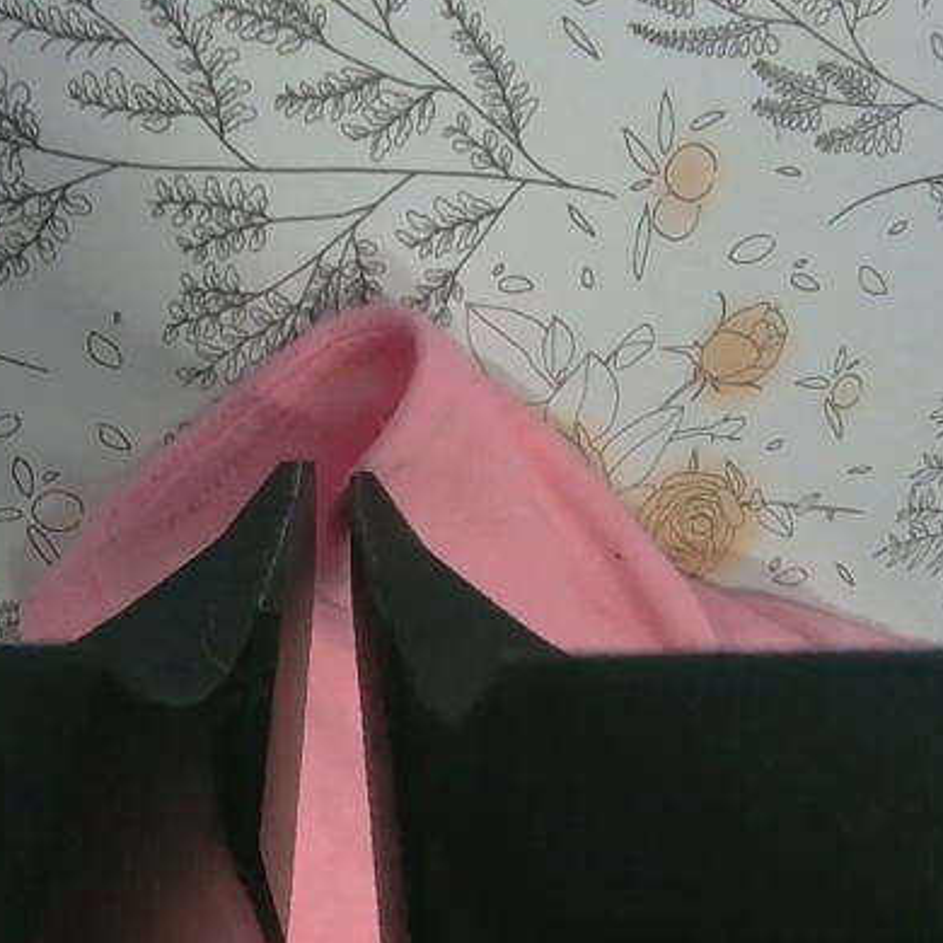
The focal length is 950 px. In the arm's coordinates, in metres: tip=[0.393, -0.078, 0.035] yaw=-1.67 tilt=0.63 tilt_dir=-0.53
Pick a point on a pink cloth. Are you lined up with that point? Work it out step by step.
Pink cloth: pixel (378, 392)
Spot straight below the gripper: (304, 460)
Gap right in the image ≈ 0.012 m
Gap up in the image ≈ 0.011 m
Image right, in the arm's axes = (cos(yaw), sin(yaw)) = (cos(-1.67), sin(-1.67)) = (-0.099, -0.995)
Image up, in the arm's axes = (-sin(yaw), cos(yaw)) = (0.995, -0.099)
Move = gap right × image right + gap up × image up = 0.012 × (-0.099, -0.995) + 0.011 × (0.995, -0.099) = (0.010, -0.013) m
Goal = tip + move = (0.393, -0.078) + (0.010, -0.013) = (0.403, -0.091) m
Distance to move = √(0.010² + (-0.013)²) = 0.016 m
Lined up (within 0.02 m)? 0.016 < 0.02, so yes
